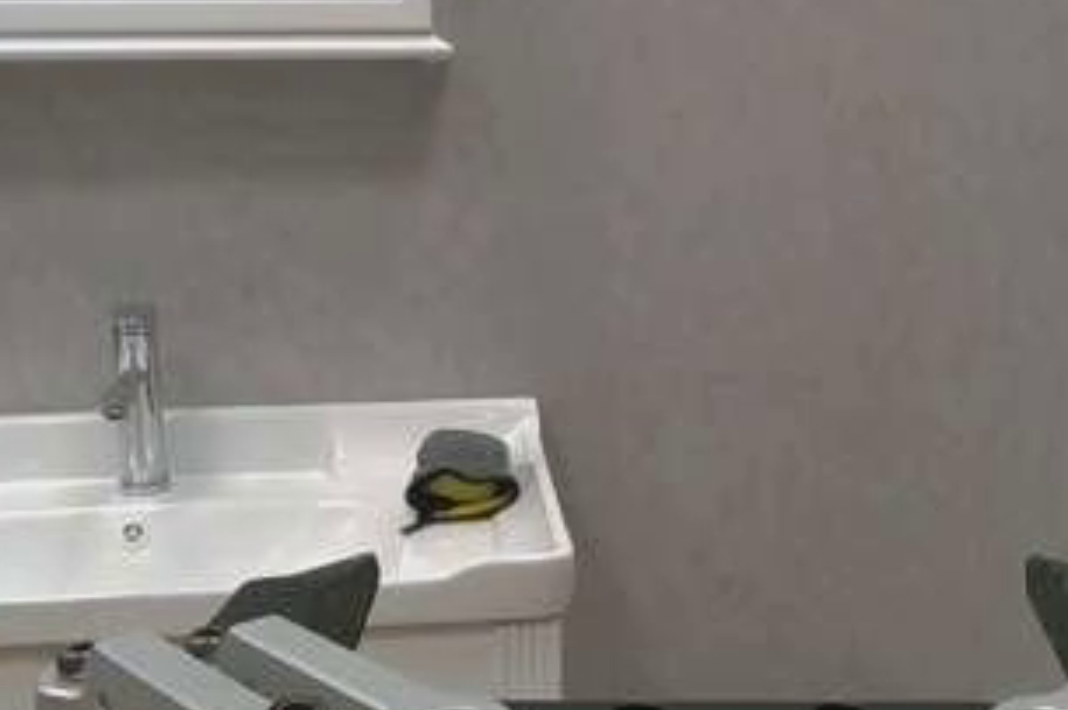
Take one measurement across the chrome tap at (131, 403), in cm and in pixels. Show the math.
Actual size: about 19.1 cm
Edges: (122, 309), (141, 494)
Size in pixels = sqrt((141 - 122)^2 + (494 - 309)^2) = 186 px
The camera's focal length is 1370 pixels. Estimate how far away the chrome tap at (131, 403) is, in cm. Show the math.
Distance from the camera = focal length * actual size / size in pixels = 1370 * 19.1 / 186 = 140.7 cm
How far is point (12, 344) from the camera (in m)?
1.41
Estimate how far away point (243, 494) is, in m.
1.38
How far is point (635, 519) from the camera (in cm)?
153.1
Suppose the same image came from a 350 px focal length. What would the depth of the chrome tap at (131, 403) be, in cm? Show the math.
Distance from the camera = focal length * actual size / size in pixels = 350 * 19.1 / 186 = 35.9 cm
